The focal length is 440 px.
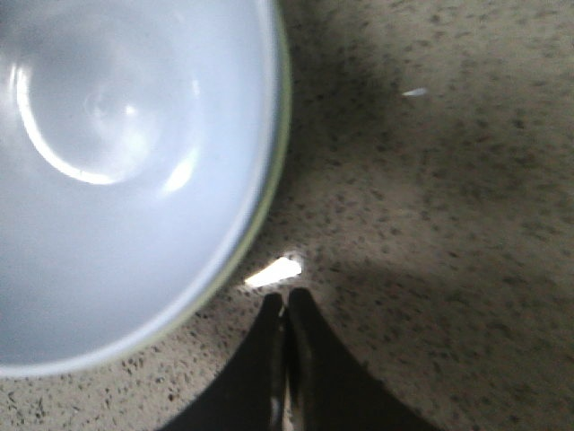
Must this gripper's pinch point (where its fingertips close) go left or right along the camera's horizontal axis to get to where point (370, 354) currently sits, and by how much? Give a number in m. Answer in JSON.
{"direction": "right", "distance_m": 0.027}

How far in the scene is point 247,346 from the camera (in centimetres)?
8.6

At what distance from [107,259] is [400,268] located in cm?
9.8

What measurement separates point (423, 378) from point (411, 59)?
0.11 meters

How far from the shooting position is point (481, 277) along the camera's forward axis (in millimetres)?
147

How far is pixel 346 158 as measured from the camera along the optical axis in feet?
0.51

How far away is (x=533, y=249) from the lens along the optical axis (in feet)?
0.47

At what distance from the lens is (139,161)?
0.16 m

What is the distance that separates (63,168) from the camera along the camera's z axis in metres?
0.16

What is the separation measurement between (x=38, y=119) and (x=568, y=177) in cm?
18.5

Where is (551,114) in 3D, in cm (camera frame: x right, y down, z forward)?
(8.6, -2.9, 14.4)

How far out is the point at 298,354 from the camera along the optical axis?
0.279 feet

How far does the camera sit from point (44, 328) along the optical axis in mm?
121

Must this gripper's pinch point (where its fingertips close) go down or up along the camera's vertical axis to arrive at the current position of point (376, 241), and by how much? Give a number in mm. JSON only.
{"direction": "up", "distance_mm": 19}

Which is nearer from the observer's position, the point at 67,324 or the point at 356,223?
the point at 67,324

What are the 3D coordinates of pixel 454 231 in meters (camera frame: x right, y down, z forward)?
(0.057, 0.009, 0.148)

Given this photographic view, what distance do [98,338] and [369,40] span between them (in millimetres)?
125

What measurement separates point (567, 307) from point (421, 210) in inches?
2.13

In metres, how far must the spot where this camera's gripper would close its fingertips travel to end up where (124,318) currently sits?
0.04

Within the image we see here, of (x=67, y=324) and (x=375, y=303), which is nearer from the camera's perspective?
(x=67, y=324)

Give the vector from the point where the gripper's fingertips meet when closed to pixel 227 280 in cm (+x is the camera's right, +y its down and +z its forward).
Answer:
(-2.4, -0.5, 4.4)

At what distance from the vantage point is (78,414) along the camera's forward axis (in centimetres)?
16.9

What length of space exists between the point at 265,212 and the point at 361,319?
50 millimetres

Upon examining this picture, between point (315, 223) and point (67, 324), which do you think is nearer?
point (67, 324)

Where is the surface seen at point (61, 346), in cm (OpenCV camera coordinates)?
(-5.6, 3.5, 11.2)
